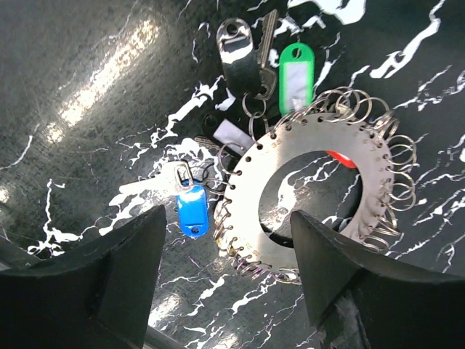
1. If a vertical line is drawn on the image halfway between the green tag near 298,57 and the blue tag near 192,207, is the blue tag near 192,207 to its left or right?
left
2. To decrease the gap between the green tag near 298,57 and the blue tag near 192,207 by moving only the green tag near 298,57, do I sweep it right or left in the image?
left
